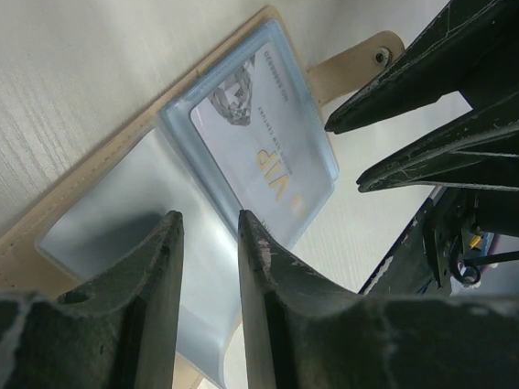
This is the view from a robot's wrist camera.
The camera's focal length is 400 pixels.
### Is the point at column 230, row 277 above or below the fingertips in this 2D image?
below

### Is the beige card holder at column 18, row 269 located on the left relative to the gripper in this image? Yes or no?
yes

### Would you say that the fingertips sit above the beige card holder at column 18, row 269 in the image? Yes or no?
yes

